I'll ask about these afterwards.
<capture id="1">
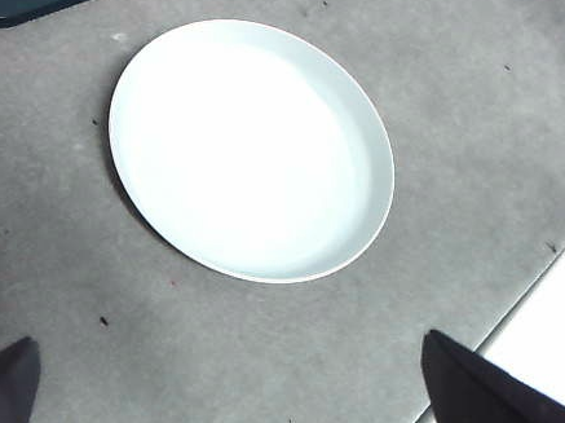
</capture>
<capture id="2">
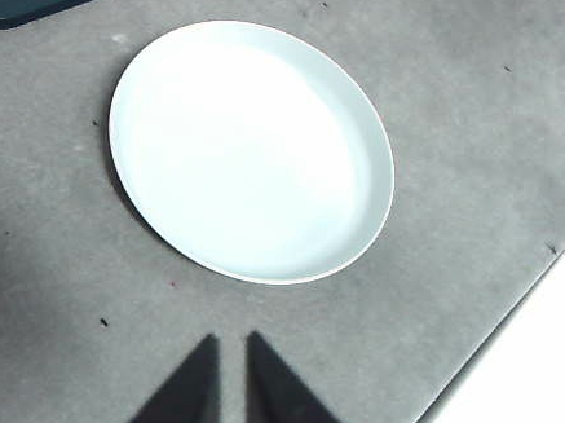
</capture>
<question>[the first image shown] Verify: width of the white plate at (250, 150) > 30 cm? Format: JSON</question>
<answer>{"result": false}</answer>
